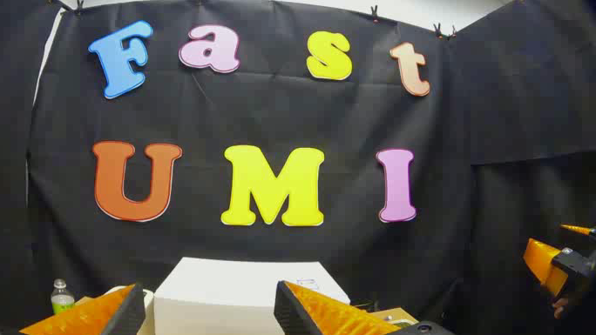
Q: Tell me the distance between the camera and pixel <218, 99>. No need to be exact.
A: It's about 914 mm away.
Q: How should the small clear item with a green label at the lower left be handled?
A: The bottle should be grasped gently around its body and kept upright to avoid squeezing or spilling it.
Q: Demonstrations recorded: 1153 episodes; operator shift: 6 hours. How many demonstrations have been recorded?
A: A total of 1153 episodes have been recorded.
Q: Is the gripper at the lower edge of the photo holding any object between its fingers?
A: No, the gripper does not appear to be holding anything.
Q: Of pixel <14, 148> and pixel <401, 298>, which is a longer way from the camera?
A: pixel <401, 298>
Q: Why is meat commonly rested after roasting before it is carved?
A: Resting allows the juices to settle within the meat so that less liquid is lost during carving.
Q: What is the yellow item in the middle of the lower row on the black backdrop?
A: It is a yellow cut-out of the letter M.
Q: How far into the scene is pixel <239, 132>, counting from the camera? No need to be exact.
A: 928 mm from the camera.
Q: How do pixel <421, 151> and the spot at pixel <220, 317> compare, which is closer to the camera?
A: The spot at pixel <220, 317> is closer to the camera.
